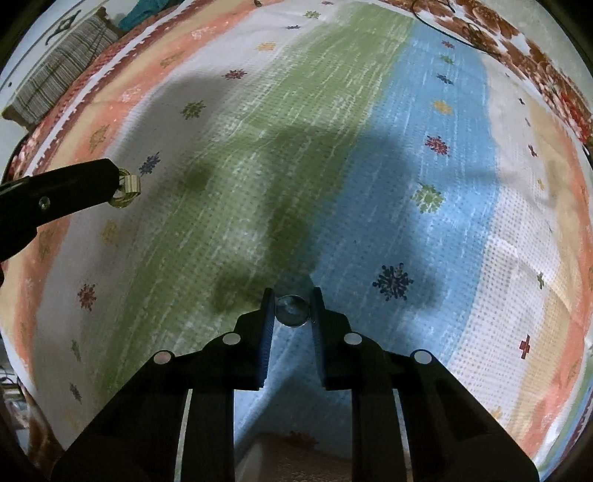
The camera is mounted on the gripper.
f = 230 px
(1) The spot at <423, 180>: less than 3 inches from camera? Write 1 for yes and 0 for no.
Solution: 0
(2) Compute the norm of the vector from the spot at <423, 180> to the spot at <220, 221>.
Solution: Close to 5.2 inches.
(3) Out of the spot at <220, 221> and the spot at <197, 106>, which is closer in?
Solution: The spot at <220, 221> is in front.
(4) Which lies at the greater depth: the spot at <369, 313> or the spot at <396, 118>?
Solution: That's the spot at <396, 118>.
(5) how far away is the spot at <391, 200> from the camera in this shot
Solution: 5.1 inches, roughly.
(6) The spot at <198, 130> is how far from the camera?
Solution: Somewhere near 5.8 inches.
